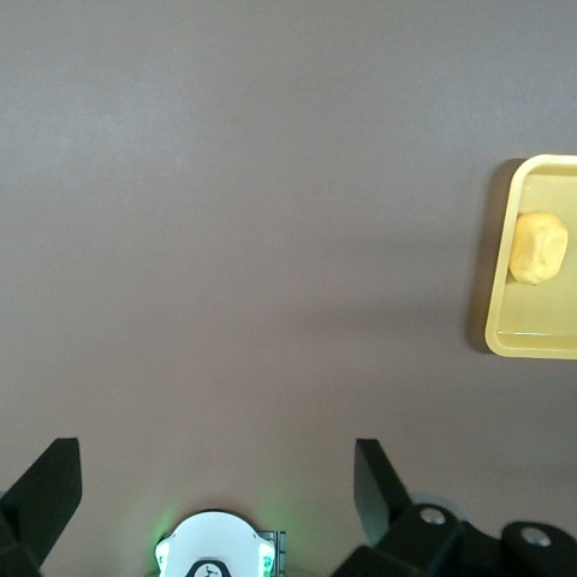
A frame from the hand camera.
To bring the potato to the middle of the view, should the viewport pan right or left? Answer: right
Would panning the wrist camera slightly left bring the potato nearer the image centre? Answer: no
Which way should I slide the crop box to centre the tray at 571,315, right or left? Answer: right
